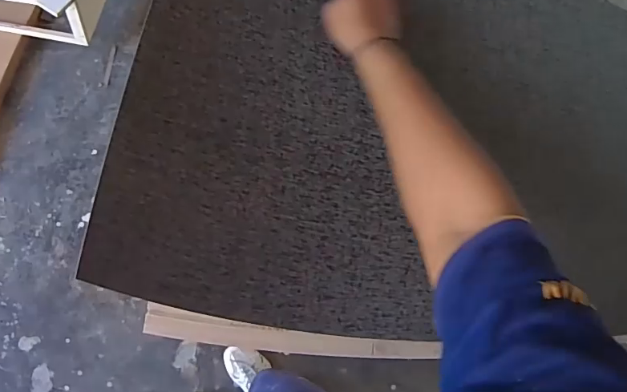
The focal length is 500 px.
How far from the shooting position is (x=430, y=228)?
0.389 meters

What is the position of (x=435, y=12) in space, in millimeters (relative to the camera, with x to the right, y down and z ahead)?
(164, -227, 594)

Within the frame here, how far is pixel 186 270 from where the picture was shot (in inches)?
15.46

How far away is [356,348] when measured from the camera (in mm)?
456

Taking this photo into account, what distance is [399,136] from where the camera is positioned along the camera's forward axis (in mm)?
431

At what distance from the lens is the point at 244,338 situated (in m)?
0.445

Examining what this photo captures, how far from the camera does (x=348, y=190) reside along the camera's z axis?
19.27 inches

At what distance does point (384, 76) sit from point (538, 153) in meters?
0.250

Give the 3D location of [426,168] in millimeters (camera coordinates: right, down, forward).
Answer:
(93, -20, 401)

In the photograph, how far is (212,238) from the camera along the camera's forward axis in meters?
0.415

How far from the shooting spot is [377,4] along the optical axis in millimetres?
522

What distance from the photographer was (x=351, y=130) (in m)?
0.513

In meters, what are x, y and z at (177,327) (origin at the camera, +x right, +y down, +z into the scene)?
(-0.119, 0.124, 0.431)
